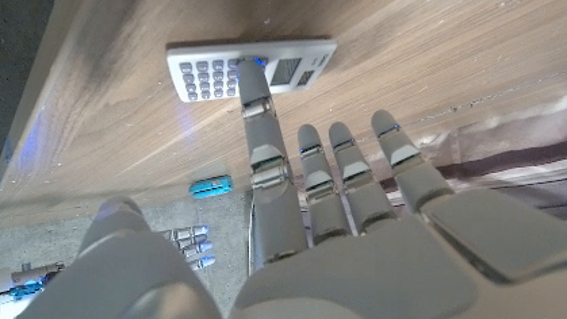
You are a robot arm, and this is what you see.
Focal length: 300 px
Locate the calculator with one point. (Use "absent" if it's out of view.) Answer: 211,76
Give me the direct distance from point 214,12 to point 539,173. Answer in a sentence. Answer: Point 214,12 and point 539,173 sit about 27.6 inches from each other.
